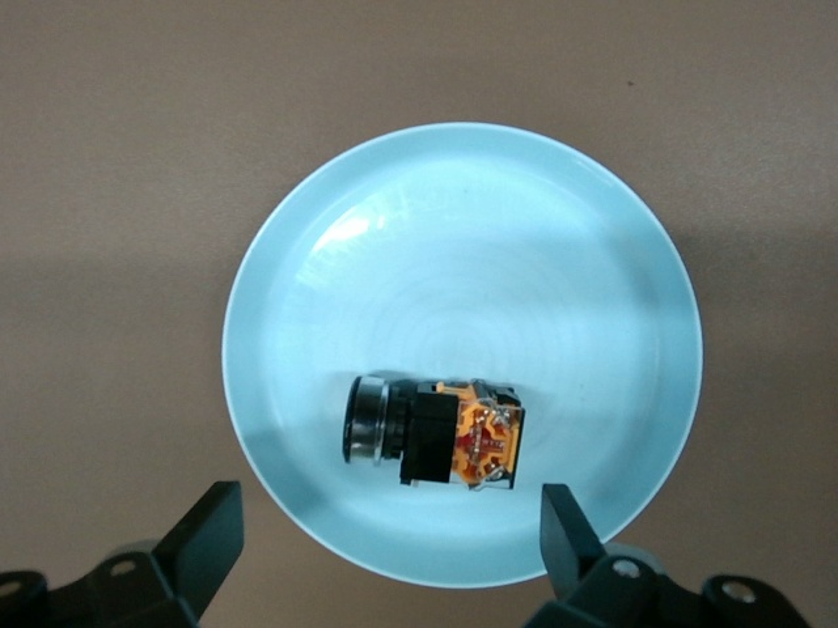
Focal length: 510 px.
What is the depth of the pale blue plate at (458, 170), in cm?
19.8
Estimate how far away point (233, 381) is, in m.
0.203
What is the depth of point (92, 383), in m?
0.228
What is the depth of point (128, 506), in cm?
23.6
